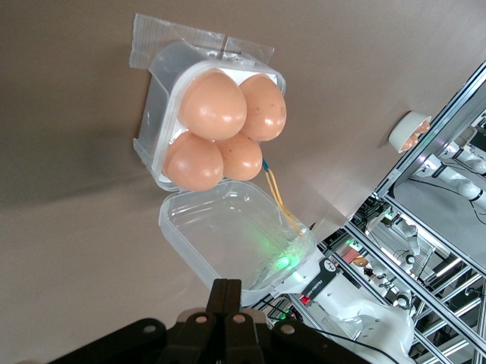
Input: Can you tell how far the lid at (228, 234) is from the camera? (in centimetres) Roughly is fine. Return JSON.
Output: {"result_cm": 25}
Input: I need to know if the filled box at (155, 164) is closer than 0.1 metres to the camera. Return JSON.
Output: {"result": false}
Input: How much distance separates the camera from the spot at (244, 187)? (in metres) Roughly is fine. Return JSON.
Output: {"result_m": 0.28}
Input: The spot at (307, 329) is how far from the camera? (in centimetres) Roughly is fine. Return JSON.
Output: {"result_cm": 11}
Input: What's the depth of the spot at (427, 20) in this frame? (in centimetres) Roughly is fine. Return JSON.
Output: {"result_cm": 44}
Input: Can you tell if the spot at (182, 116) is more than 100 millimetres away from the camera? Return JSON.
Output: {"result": true}
